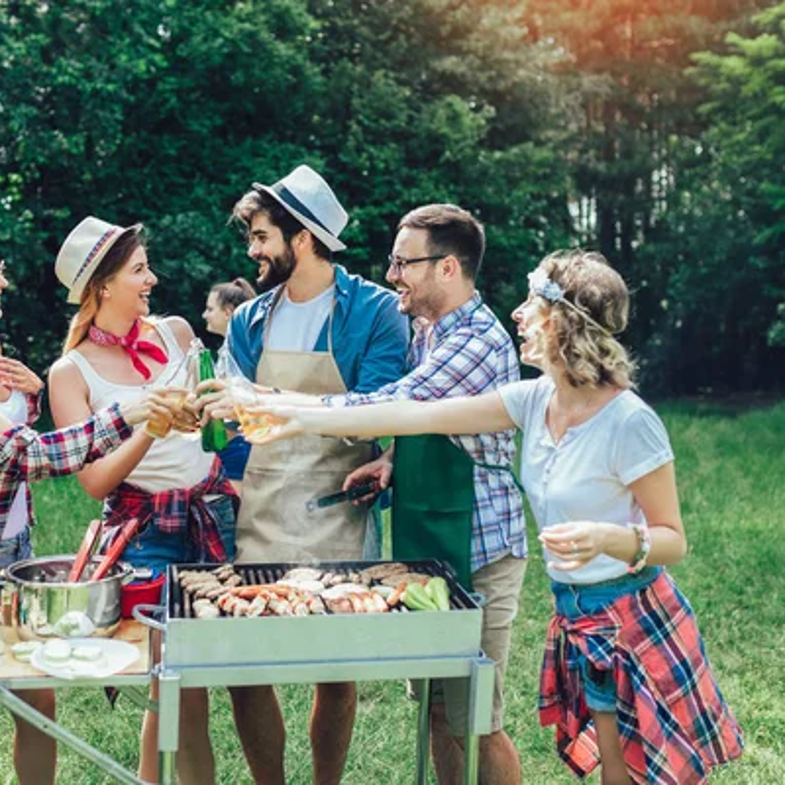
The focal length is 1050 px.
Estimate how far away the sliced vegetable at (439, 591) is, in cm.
270.7
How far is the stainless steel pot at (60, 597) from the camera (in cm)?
269.5
